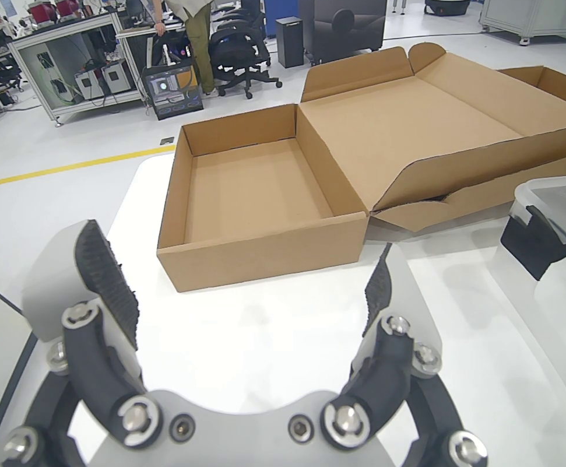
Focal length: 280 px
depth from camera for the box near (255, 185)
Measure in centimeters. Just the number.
43.6
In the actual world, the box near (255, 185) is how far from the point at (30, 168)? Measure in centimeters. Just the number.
273.8
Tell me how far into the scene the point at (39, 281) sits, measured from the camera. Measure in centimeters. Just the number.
7.0
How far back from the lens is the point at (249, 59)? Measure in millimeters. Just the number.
2699
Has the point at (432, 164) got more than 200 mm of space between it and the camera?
Yes.
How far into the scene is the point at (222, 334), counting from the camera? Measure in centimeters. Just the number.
26.5
